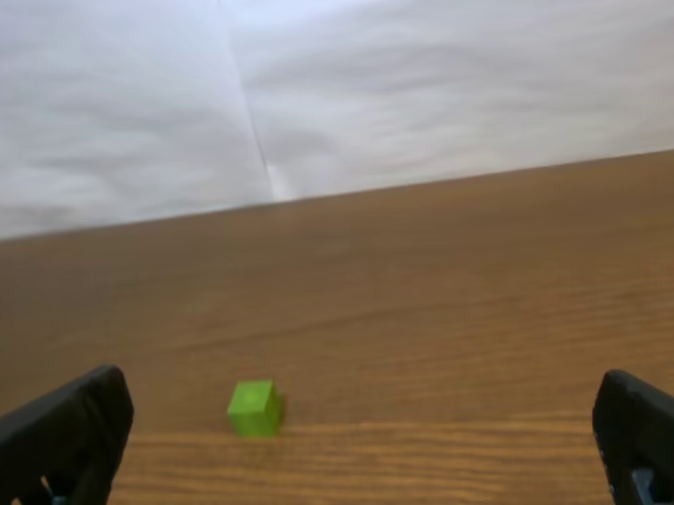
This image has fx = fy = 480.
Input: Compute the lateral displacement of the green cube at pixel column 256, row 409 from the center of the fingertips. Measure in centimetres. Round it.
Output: left: 8
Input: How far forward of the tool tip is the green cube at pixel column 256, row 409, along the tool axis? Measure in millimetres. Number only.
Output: 130
